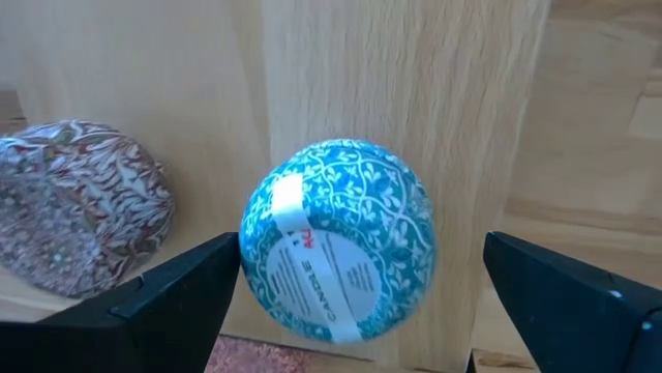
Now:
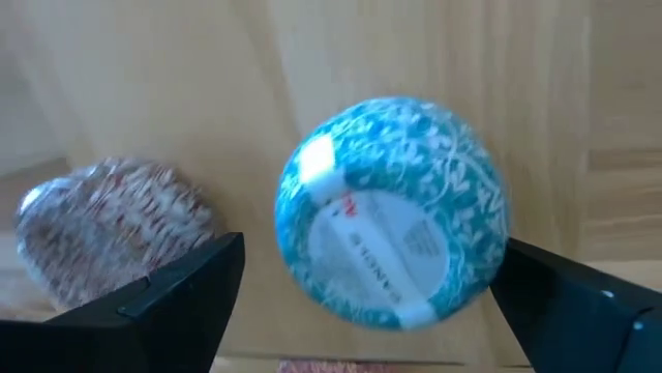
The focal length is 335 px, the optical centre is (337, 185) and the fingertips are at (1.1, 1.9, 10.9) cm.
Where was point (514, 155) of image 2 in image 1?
[448, 203]
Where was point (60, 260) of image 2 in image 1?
[3, 215]
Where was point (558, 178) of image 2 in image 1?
[478, 226]
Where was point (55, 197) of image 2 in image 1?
[13, 153]
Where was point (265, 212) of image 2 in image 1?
[221, 198]
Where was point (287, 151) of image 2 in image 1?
[253, 155]
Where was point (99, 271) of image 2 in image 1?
[46, 232]
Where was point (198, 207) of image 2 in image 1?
[157, 187]
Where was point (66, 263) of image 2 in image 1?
[9, 219]
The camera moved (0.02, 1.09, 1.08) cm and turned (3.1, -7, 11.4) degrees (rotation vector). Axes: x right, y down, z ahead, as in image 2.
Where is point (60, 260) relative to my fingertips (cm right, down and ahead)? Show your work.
Match in image 1: (3, 215)
Lens distortion: small
Corrected for the turn = (3, 215) rotated by (-3.1, 7, -11.4) degrees = (85, 285)
Disparity in x = 85 - 60 = 25 px
Pixels from centre = 85 - 337 = -252 px
Depth = (focal length * move right - pixels from centre * move ahead) / disparity = (335 * 0.02 - (-252) * 1.08) / 25 = (6.7 - (-272.16)) / 25 = 278.86 / 25 = 11.2 cm
Right of the camera: about -9.4 cm
Down from the camera: about 2.6 cm
From the fingertips = (right, down, depth) - fingertips = (-9.4, 2.6, 11.2) - (1.1, 1.9, 10.9) = (-10.5, 0.7, 0.3) cm
Between the fingers? no
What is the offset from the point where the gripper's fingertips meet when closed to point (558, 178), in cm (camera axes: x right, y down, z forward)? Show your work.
Match in image 1: (478, 226)
Lens distortion: small
Corrected for the turn = (478, 226) rotated by (-3.1, 7, -11.4) degrees = (538, 213)
Disparity in y = 213 - 178 = 35 px
Pixels from centre = 213 - 185 = 28 px
Depth = (focal length * move down - pixels from centre * move ahead) / disparity = (335 * 1.09 - 28 * 1.08) / 35 = (365.15 - 30.24) / 35 = 334.91 / 35 = 9.6 cm
Right of the camera = (x - centre x) * depth / focal length = (558 - 337) * 9.6 / 335 = 6.3 cm
Down from the camera = (y - centre y) * depth / focal length = (178 - 185) * 9.6 / 335 = -0.2 cm
From the fingertips = (right, down, depth) - fingertips = (6.3, -0.2, 9.6) - (1.1, 1.9, 10.9) = (5.2, -2.1, -1.3) cm
Between the fingers? no
